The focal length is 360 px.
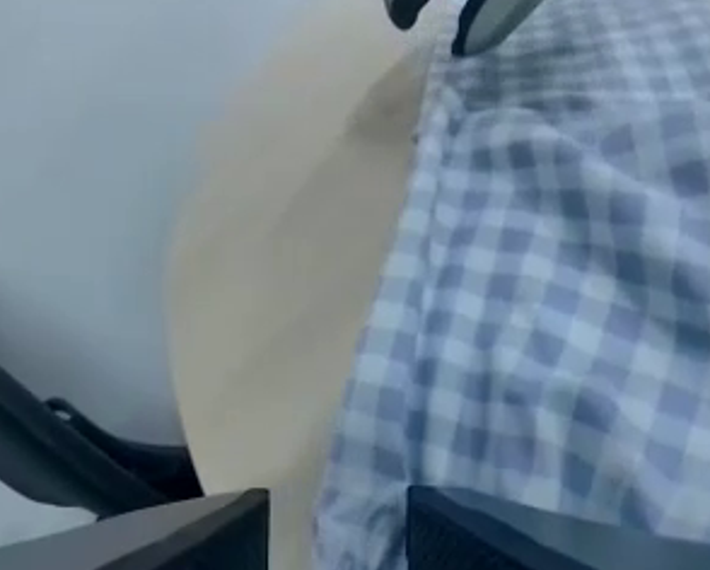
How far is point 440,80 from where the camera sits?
202 mm

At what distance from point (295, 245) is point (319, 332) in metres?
0.057

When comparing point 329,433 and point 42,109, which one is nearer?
point 329,433

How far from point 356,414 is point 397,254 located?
68mm

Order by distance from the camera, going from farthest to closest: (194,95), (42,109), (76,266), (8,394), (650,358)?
(194,95), (76,266), (42,109), (8,394), (650,358)

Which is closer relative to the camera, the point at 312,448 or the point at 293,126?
the point at 312,448

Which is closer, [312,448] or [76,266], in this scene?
[312,448]

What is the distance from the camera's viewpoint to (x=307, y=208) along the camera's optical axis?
204mm

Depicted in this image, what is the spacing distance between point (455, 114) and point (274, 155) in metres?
0.128

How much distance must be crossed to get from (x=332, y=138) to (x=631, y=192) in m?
0.170

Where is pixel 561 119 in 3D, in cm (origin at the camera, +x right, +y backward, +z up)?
(9.8, -15.7, 8.0)

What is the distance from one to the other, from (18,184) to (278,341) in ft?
1.859

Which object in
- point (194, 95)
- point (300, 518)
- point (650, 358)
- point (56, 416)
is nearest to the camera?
point (650, 358)

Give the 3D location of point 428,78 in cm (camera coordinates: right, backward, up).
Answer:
(4.6, -21.2, 12.9)

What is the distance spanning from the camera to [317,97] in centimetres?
26.6

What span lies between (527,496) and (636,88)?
192 mm

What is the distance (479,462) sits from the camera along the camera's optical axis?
0.355 ft

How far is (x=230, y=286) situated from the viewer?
0.670 feet

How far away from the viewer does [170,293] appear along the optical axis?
0.768 feet

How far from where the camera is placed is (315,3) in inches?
16.45

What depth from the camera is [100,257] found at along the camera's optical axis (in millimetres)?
555

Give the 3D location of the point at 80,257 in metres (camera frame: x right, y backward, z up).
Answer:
(-0.458, -0.528, 0.053)

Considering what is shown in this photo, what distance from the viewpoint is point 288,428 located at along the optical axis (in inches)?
5.75
